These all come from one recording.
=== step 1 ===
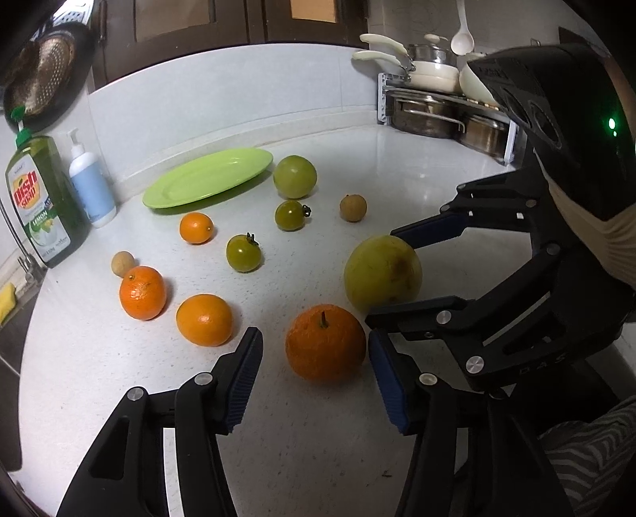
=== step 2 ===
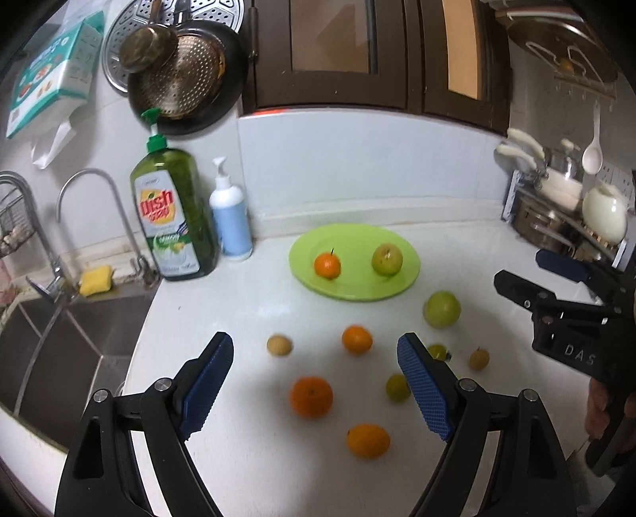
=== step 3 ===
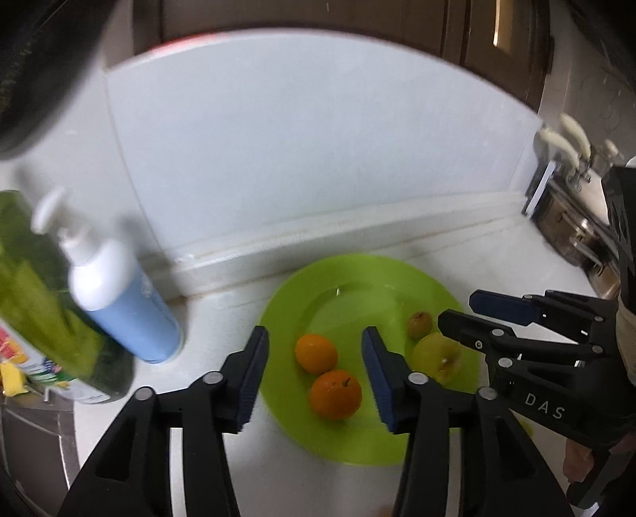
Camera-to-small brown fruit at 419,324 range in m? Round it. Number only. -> 0.22
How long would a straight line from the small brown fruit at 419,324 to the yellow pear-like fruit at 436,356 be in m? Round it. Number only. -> 0.05
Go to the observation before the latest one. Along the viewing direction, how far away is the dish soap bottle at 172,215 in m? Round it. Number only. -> 0.31
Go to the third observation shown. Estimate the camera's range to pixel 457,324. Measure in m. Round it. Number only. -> 0.13
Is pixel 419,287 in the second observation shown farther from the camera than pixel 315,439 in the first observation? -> Yes.
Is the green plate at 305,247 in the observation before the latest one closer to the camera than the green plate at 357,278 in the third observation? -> No.
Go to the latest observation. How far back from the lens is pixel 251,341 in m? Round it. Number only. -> 0.11
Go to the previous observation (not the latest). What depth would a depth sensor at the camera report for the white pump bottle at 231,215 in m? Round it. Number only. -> 0.37
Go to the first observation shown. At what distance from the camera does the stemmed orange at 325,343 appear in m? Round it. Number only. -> 0.10
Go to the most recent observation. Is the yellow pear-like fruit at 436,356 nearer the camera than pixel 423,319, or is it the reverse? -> yellow pear-like fruit at 436,356
